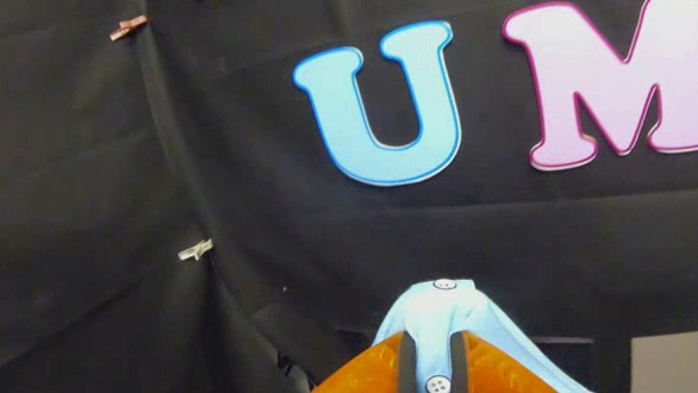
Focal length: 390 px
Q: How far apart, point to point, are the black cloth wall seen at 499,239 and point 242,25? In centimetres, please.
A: Approx. 74.6 cm.
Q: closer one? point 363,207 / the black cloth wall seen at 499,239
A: The black cloth wall seen at 499,239.
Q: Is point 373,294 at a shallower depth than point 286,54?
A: No.
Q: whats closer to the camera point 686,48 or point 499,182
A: Point 686,48.
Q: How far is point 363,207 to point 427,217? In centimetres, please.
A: Approx. 13.7 cm.
